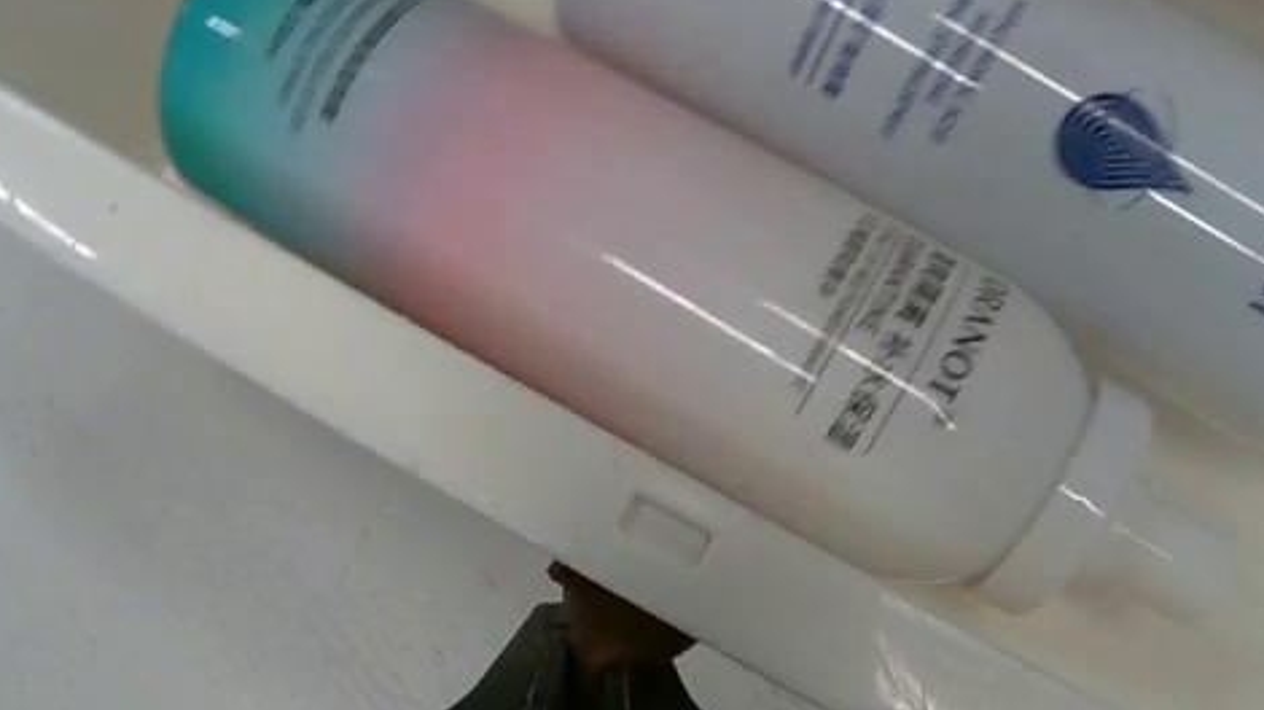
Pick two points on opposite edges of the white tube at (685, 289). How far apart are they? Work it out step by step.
Real size ≈ 16.9 cm
Endpoints: (181, 15), (1225, 583)
Apparent size = sqrt((1225 - 181)^2 + (583 - 15)^2) = 1189 px
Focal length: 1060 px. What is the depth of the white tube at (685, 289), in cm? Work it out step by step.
Distance = focal length * real size / apparent size = 1060 * 16.9 / 1189 = 15.1 cm
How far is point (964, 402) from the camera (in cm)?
14.0
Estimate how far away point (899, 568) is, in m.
0.141
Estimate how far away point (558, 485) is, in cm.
12.2
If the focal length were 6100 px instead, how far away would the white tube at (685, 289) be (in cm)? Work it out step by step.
Distance = focal length * real size / apparent size = 6100 * 16.9 / 1189 = 86.7 cm
